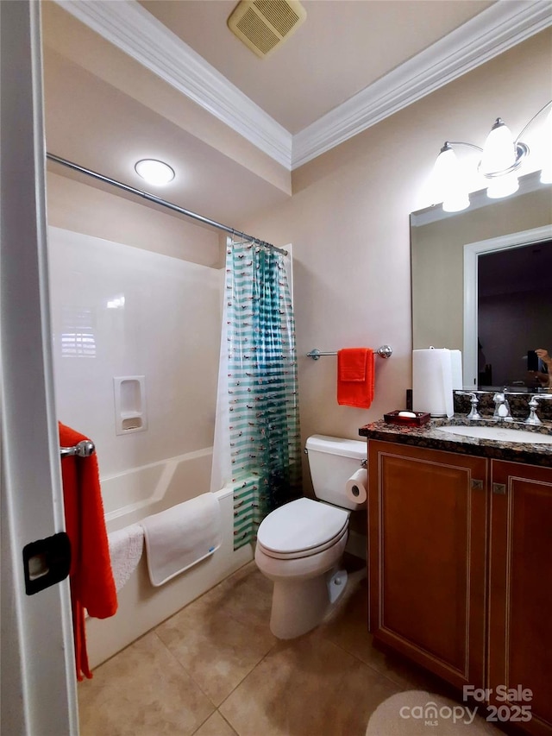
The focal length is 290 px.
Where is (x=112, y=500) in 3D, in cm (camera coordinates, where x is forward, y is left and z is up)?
(189, 107, -86)

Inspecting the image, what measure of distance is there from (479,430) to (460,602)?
621mm

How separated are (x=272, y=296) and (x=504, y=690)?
1937mm

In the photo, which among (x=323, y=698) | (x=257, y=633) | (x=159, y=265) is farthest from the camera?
(x=159, y=265)

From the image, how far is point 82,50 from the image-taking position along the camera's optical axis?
1.13 meters

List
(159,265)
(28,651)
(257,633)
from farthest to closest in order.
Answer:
(159,265) > (257,633) > (28,651)

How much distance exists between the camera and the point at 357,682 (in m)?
1.11

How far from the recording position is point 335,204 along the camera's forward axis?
1.80 metres

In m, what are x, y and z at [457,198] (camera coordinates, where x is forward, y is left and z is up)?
(1.35, -0.85, 0.79)

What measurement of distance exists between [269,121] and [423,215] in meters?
1.08

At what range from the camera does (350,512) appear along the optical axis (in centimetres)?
164

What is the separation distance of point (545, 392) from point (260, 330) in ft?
4.66

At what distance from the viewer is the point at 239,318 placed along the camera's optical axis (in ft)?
5.83

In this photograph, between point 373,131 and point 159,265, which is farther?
point 159,265

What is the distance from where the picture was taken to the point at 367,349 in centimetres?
160

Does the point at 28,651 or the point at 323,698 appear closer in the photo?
the point at 28,651

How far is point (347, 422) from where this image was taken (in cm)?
181

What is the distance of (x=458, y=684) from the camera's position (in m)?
0.99

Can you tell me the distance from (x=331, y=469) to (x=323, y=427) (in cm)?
33

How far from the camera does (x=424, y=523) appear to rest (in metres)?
1.03

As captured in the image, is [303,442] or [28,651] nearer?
[28,651]

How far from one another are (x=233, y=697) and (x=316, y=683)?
31 centimetres

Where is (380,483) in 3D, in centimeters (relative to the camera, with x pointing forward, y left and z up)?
(113, -41, -45)
